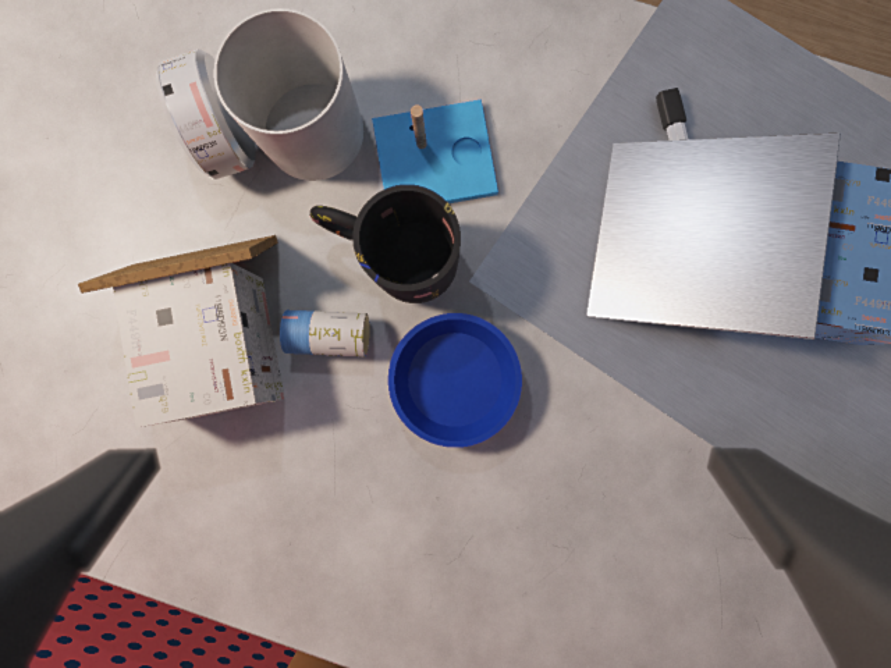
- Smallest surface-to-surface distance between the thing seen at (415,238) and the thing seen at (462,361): 1.5 cm
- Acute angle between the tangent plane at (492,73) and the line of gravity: 90°
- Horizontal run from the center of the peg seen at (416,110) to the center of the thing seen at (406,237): 9.1 cm
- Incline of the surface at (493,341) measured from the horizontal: 68°
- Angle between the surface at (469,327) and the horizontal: 69°
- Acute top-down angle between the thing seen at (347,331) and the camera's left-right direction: 2°
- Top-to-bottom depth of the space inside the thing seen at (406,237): 7.6 cm
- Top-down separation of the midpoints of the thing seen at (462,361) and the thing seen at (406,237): 9.8 cm
